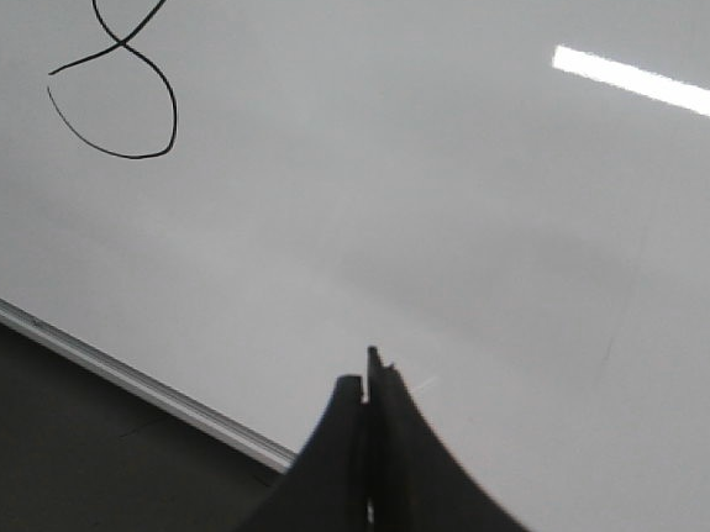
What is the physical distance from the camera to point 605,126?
28.9 cm

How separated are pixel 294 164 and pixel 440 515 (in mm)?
299

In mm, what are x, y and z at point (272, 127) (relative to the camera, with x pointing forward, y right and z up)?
(352, -48, 80)

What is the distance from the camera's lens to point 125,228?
0.407 m

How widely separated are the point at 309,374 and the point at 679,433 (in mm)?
206

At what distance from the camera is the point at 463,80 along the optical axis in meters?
0.307

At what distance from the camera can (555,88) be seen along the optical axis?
11.55 inches

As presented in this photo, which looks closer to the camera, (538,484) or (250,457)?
(538,484)

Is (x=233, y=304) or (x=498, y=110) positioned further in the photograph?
(x=233, y=304)

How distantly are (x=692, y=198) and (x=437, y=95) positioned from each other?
0.430 ft

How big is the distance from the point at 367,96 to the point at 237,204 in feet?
0.344

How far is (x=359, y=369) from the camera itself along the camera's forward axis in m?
0.368

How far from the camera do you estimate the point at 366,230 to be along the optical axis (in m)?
0.345

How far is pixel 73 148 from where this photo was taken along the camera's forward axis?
1.332 feet

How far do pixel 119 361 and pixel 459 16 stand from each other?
321 mm

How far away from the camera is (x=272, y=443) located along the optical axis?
1.331 feet

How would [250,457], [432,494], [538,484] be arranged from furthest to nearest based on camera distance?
[250,457] → [538,484] → [432,494]

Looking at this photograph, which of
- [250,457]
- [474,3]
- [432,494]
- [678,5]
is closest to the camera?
[432,494]

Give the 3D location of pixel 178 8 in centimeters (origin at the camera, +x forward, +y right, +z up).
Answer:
(35.5, -10.3, 15.1)

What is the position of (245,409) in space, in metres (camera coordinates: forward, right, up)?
(0.407, -0.073, -0.095)

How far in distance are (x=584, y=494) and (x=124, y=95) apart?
1.175 ft

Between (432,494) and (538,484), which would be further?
(538,484)

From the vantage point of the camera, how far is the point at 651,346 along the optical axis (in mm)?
305
